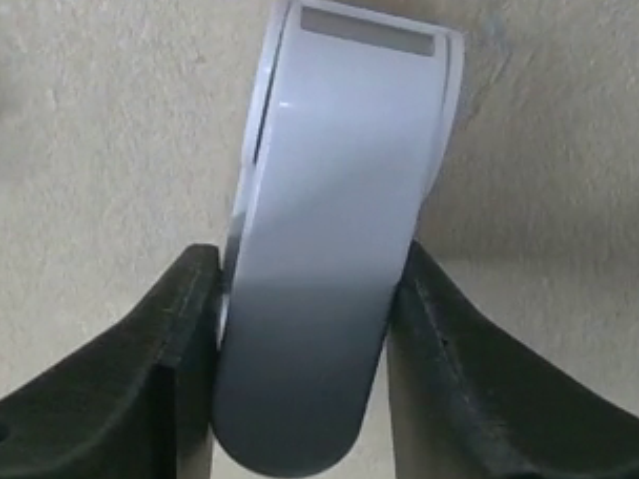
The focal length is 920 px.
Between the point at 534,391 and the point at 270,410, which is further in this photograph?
the point at 270,410

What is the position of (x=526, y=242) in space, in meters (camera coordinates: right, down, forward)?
(0.034, 0.000, 0.152)

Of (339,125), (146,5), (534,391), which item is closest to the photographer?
(534,391)

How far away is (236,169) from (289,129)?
41 millimetres

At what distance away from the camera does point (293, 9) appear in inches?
4.93

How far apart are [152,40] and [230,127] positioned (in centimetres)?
1.9

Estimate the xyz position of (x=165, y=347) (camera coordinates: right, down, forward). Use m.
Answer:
(-0.017, 0.011, 0.100)

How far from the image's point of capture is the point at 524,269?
154 millimetres

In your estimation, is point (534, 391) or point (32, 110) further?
point (32, 110)

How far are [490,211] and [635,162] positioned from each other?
2.4 centimetres

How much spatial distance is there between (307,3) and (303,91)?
0.02m

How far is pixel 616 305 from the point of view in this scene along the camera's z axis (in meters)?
0.15

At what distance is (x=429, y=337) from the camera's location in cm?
10.3

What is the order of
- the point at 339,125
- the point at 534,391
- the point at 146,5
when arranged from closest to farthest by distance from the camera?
the point at 534,391
the point at 339,125
the point at 146,5

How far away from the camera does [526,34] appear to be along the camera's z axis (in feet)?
0.45

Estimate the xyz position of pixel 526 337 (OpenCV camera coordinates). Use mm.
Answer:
(36, 17, 160)

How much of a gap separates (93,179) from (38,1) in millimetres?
33

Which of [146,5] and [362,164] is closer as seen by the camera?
[362,164]

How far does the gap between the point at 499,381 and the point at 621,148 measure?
6.6 centimetres

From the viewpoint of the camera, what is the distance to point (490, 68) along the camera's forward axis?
141mm

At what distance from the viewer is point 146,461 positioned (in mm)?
71

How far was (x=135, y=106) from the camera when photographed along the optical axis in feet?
0.51

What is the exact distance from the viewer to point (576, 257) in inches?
5.97
